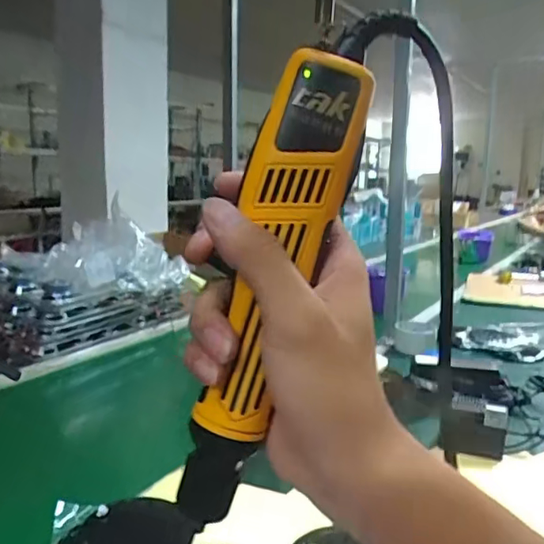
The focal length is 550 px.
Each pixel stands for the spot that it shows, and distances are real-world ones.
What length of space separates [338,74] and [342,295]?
3.63 inches

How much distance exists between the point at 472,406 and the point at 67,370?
74.0 cm

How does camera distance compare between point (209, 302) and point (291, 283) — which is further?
point (209, 302)

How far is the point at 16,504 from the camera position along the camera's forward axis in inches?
38.13

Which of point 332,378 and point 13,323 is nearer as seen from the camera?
point 332,378

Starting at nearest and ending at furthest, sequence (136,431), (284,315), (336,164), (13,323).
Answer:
1. (284,315)
2. (336,164)
3. (13,323)
4. (136,431)

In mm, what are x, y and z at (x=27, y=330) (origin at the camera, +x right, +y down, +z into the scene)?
(-443, 107, 990)

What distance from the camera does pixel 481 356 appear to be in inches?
42.64

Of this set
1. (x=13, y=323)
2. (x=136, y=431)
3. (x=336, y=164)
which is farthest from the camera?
(x=136, y=431)

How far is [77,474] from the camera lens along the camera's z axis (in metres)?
1.124

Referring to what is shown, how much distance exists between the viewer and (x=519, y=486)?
0.647 meters

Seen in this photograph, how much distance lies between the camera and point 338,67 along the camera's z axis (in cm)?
22.7

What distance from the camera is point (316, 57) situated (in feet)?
0.739

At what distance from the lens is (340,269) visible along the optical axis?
237mm

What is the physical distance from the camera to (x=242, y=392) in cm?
23.0

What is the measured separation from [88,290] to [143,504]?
62.6cm

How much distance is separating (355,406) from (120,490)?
115.9cm

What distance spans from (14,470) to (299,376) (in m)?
0.948

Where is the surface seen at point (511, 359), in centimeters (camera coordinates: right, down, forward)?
(45.5, 16.6, 103.8)

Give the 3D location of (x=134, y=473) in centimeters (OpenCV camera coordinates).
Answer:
(-31.3, 45.7, 124.3)

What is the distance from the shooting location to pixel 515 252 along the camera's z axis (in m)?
2.716

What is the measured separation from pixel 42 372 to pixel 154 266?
32.7 cm

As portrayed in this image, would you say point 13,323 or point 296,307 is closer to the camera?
point 296,307
